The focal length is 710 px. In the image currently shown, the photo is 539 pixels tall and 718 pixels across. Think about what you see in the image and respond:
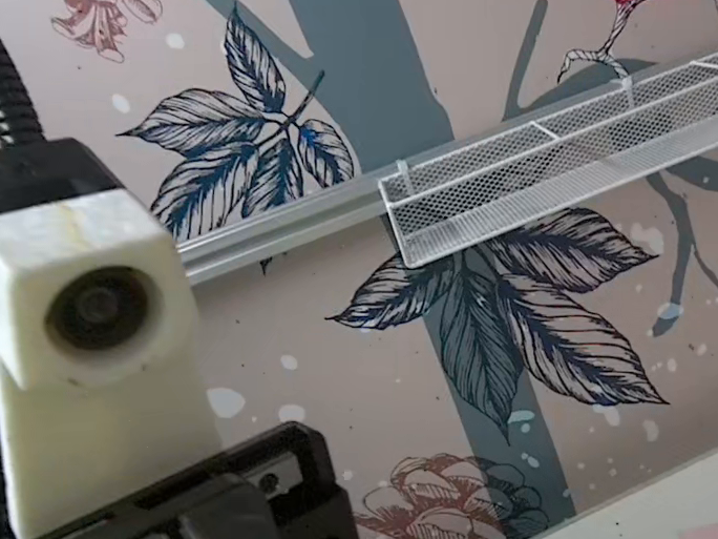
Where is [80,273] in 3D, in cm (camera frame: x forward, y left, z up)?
(15.4, 5.0, -0.2)

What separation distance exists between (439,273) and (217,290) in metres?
0.200

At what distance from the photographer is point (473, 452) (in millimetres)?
739

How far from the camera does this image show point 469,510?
753 mm

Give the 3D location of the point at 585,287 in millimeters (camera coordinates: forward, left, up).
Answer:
(704, -236, -15)

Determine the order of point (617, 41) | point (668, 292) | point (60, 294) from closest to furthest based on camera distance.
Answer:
point (60, 294)
point (617, 41)
point (668, 292)

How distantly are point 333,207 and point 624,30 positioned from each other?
305mm

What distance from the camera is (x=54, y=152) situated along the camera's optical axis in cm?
17.9

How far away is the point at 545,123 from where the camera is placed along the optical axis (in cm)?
63.0

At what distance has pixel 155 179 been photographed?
668mm

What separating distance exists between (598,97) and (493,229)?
0.169m

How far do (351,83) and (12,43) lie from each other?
24.6 cm

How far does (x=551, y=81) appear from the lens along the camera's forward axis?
25.86 inches

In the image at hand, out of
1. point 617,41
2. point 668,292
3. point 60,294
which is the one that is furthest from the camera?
point 668,292

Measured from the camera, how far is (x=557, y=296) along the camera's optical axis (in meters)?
0.705

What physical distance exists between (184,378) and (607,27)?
1.907 feet

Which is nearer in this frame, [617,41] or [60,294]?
[60,294]

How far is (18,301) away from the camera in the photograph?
0.486ft

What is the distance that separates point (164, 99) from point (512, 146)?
0.284 m

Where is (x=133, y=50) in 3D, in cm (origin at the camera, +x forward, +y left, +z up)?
(64.4, 16.1, 15.1)

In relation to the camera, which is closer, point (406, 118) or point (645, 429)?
point (406, 118)

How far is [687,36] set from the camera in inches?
25.59

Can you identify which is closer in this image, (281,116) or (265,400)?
(281,116)
